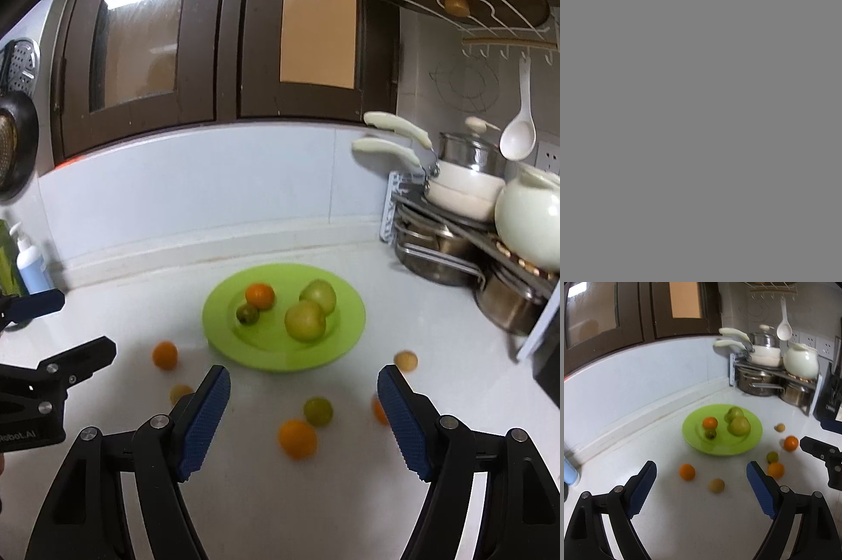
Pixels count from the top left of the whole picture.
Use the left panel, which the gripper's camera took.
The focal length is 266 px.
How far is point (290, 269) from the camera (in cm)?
44.4
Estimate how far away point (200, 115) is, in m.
0.394
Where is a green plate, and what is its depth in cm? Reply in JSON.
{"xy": [283, 360], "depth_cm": 29.3}
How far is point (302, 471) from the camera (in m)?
0.202
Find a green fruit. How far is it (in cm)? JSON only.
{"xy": [317, 411], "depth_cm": 23.4}
